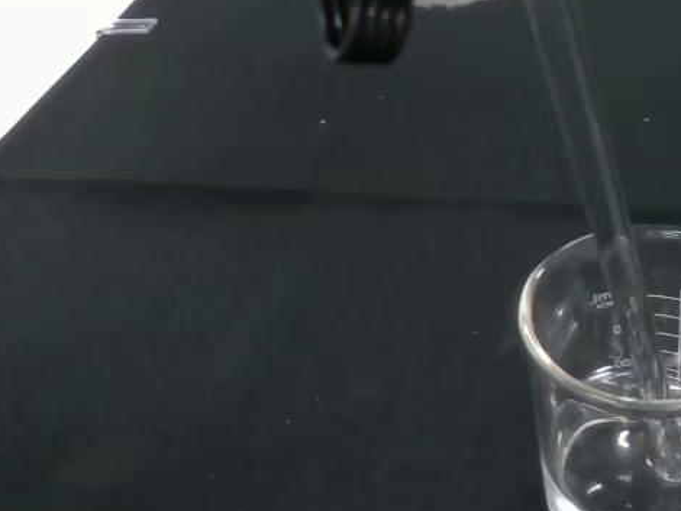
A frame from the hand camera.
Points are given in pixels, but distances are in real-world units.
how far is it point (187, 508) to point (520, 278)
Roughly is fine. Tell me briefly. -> About 17cm, straight-line.
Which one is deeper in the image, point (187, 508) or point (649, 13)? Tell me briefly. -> Farther: point (649, 13)
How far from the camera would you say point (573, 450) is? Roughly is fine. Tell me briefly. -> Close to 25cm.
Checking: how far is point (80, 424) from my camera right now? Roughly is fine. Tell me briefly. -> Approximately 39cm.
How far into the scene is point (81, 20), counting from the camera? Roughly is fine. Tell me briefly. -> It's 263cm away.
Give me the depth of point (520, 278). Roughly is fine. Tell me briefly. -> Close to 40cm.
